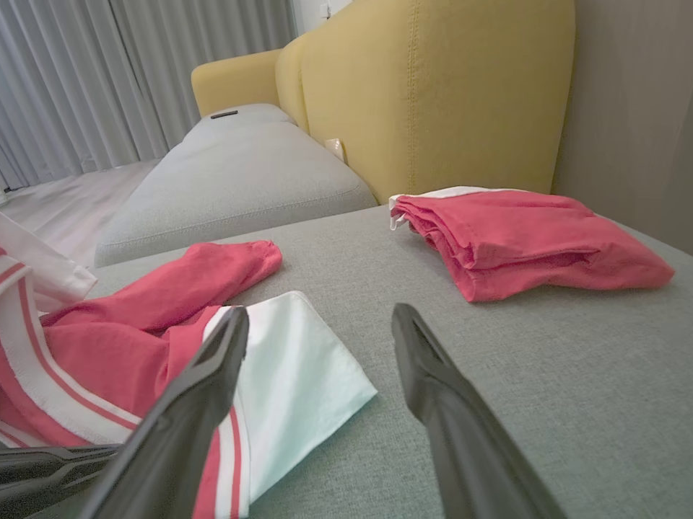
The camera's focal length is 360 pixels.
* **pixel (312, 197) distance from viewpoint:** 673 mm
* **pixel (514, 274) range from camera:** 262 mm
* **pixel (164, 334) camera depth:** 210 mm
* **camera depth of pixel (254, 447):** 166 mm
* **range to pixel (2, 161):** 3081 mm
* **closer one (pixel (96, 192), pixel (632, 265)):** pixel (632, 265)
